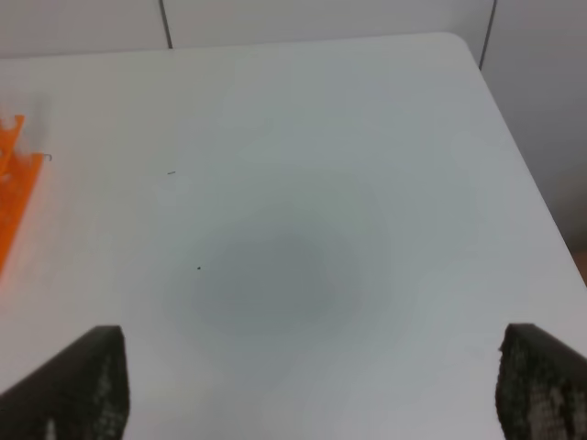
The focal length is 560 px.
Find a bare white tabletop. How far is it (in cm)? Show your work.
Position in the image: (274, 229)
Opposite edges: (17, 236), (560, 236)
Apparent size = 560 - 17 = 543 px
True size ≈ 46.3 cm
Depth = focal length × true size / apparent size = 560 × 46.3 / 543 = 47.7 cm
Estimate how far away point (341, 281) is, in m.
0.445
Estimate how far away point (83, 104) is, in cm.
61.3
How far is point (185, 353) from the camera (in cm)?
40.7
